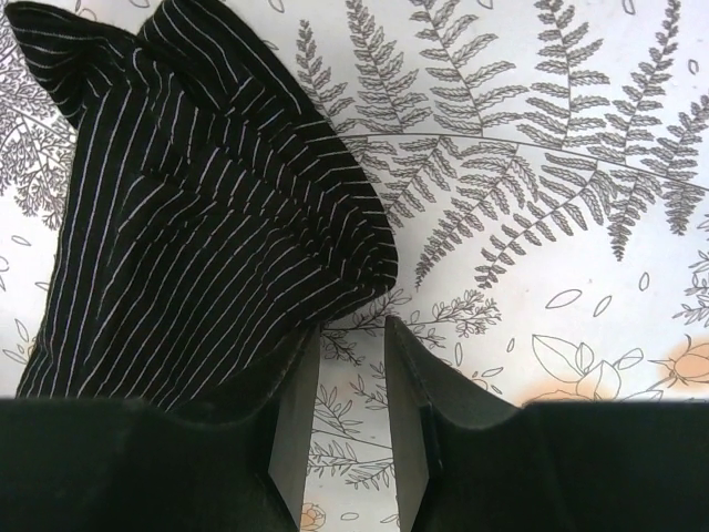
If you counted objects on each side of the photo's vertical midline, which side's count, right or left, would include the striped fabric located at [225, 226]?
left
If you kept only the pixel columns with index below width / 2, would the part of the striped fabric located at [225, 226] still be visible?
yes
